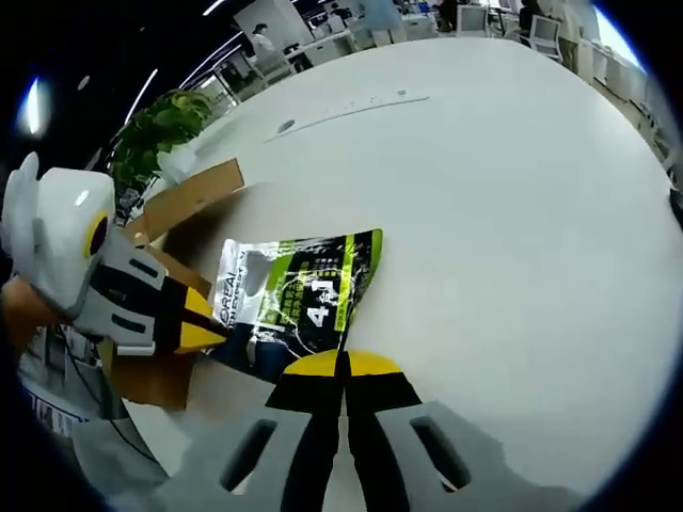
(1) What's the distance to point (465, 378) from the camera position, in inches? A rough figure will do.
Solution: 4in.
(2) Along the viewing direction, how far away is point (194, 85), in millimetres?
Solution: 3637mm.
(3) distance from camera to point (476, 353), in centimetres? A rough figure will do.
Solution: 10cm.
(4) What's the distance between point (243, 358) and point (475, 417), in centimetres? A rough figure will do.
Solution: 17cm.
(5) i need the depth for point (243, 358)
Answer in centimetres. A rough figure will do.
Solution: 15cm.
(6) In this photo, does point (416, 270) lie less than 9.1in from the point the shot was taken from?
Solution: Yes.
